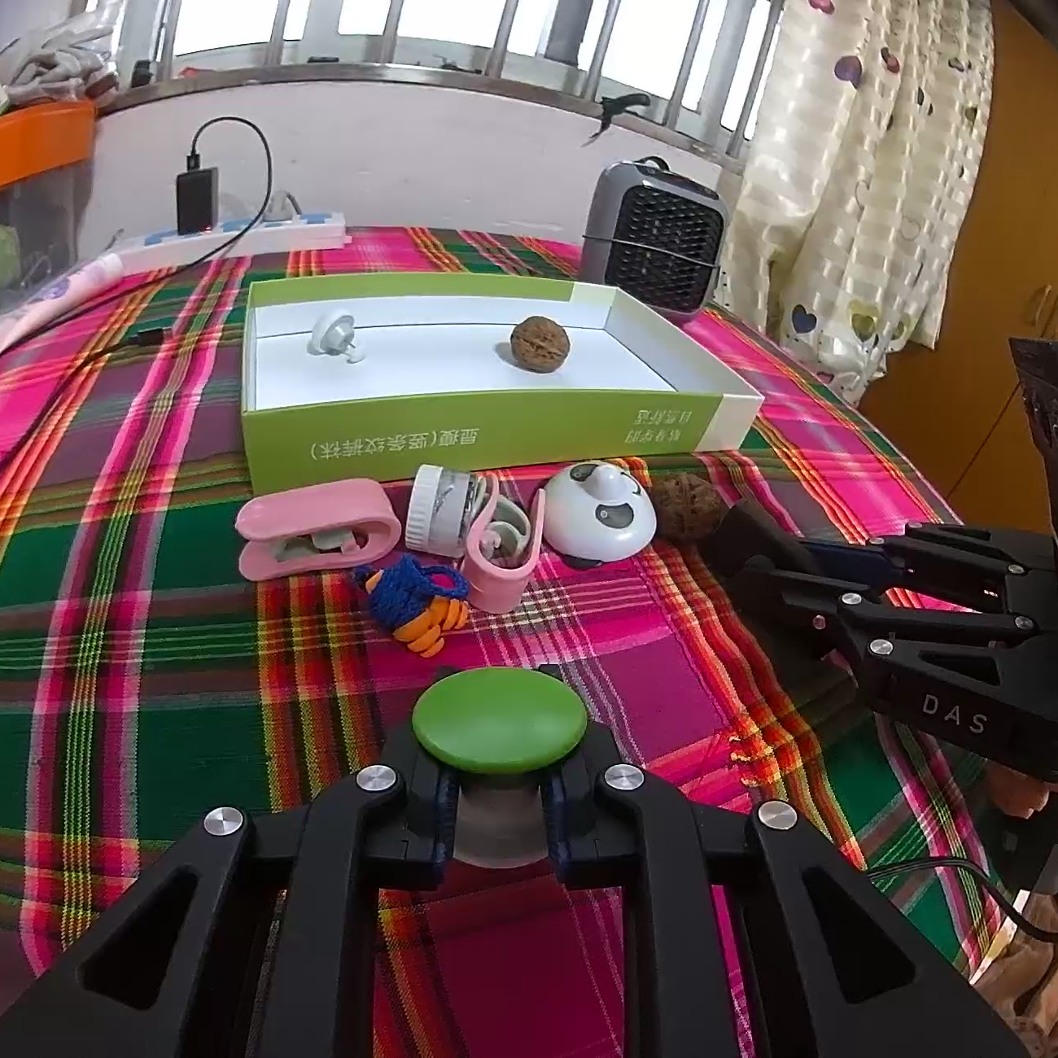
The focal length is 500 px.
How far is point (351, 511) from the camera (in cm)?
13.7
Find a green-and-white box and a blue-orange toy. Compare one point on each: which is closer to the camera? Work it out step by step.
Green-and-white box: pixel (453, 417), depth ≈ 16.4 cm
Blue-orange toy: pixel (413, 608), depth ≈ 12.6 cm
Comparison: 12.6 < 16.4
Answer: blue-orange toy
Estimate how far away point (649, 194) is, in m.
0.292
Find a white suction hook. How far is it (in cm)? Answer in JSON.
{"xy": [335, 328], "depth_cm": 22.2}
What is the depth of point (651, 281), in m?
0.342
